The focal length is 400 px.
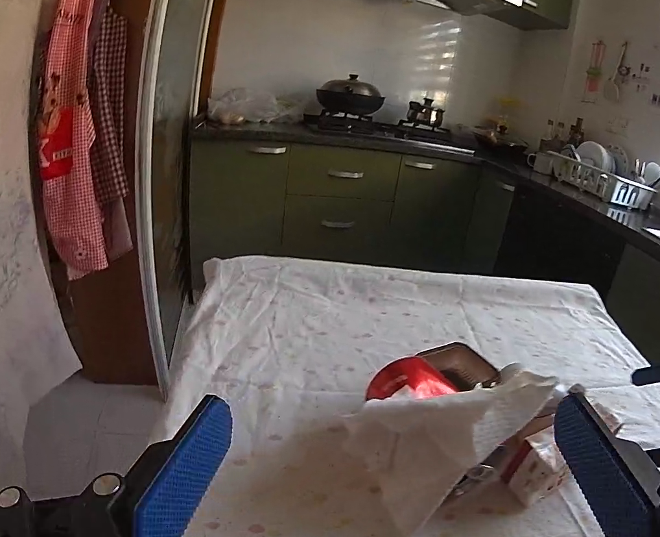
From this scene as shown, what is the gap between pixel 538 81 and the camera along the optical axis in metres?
1.83

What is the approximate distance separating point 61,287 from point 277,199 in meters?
0.90

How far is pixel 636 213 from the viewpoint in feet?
3.86

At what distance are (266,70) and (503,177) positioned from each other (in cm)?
124.0

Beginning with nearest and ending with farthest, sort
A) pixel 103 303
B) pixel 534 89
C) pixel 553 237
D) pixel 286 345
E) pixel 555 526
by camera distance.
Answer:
pixel 555 526 → pixel 286 345 → pixel 103 303 → pixel 553 237 → pixel 534 89

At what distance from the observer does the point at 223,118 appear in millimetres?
1566

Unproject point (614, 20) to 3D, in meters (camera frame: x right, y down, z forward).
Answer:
(1.330, -1.272, 1.300)

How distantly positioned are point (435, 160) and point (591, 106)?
893mm

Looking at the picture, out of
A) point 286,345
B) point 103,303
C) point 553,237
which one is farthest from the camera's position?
point 553,237

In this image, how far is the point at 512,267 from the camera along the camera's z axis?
4.789ft

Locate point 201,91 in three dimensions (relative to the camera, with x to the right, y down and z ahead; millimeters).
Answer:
(-600, -791, 1613)

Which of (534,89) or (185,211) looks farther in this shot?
(534,89)

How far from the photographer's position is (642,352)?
2.734 feet

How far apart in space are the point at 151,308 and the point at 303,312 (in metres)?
0.76

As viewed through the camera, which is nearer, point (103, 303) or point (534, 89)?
point (103, 303)

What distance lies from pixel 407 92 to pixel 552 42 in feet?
2.91

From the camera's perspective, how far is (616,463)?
6.3 centimetres

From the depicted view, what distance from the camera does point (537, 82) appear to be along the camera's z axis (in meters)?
1.84

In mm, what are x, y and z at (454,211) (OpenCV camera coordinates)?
(560, -264, 1733)

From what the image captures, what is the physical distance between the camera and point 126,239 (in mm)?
982

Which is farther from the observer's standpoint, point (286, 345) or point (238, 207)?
point (238, 207)

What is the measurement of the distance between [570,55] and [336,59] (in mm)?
1221

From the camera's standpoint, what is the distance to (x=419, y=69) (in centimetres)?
191.8
